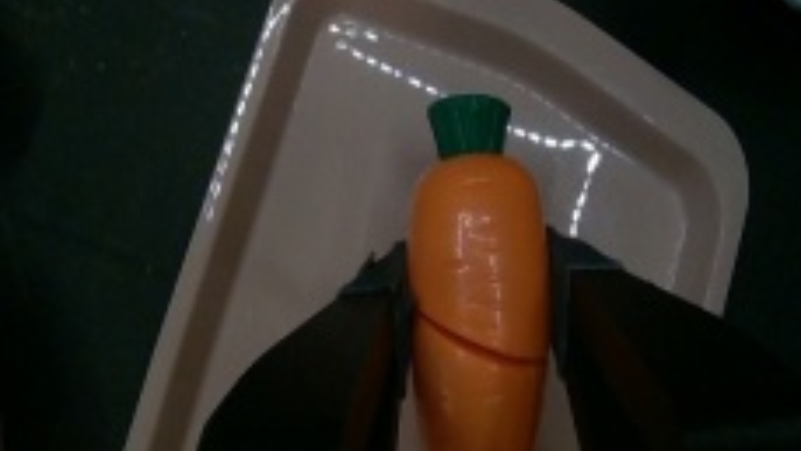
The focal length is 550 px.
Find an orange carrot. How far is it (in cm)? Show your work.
Location: (477, 400)
Opposite edges: (415, 329), (547, 323)
Span in pixels = √((547 − 415)² + (329 − 323)²) = 132 px
Actual span ≈ 3.0 cm
Depth = focal length × actual span ÷ span in pixels = 550 × 3.0 ÷ 132 = 12.5 cm
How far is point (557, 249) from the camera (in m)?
0.13
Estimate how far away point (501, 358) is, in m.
0.12
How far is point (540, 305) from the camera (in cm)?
12.3
